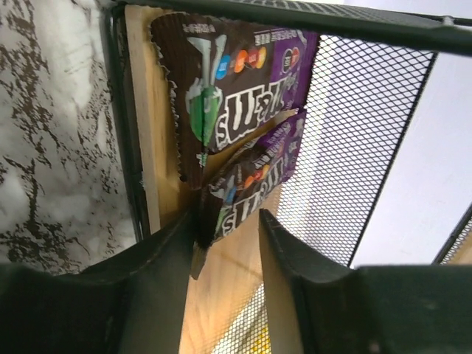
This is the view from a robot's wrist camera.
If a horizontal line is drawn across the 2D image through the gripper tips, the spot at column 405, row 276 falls below it.
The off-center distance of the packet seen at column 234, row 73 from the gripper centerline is 0.5cm to the right.
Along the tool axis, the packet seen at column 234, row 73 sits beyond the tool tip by 2.5cm.
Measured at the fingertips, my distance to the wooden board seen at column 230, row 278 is 11.6cm.
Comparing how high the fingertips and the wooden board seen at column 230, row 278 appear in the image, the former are higher.
